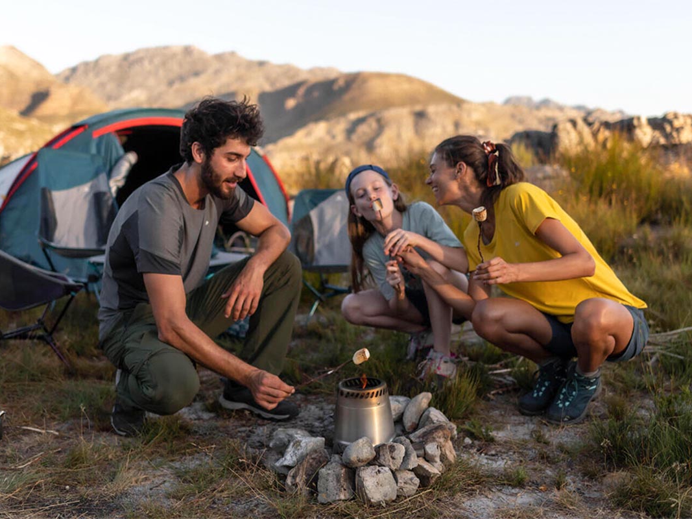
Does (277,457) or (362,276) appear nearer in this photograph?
(277,457)

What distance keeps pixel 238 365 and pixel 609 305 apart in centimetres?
151

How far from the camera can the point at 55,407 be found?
10.1ft

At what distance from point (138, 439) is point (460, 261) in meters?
1.66

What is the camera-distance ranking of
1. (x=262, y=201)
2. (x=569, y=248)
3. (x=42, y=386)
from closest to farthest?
(x=569, y=248), (x=42, y=386), (x=262, y=201)

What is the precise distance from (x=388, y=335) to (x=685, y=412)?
1.94 metres

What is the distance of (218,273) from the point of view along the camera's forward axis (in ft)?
10.0

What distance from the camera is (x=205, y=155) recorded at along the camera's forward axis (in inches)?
104

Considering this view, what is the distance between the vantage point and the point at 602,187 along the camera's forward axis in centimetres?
661

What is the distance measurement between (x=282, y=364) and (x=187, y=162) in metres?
1.03

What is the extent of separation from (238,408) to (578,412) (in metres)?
1.53

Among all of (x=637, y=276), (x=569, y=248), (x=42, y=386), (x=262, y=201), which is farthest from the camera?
(x=262, y=201)

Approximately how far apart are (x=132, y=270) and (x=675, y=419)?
226 centimetres

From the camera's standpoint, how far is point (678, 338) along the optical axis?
138 inches

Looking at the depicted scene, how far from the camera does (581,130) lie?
8863mm

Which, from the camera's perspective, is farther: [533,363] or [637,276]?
[637,276]

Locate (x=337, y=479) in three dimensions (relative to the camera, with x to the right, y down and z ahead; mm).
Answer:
(-29, 752, 2219)

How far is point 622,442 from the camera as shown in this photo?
2.42m

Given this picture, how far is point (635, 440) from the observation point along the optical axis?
242 centimetres

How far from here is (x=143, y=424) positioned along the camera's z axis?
280 centimetres

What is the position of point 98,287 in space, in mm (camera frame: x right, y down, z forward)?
(-1686, 187, 4412)

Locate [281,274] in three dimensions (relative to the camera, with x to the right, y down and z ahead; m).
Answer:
(-0.31, 0.07, 3.07)

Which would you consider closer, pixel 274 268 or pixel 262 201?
pixel 274 268
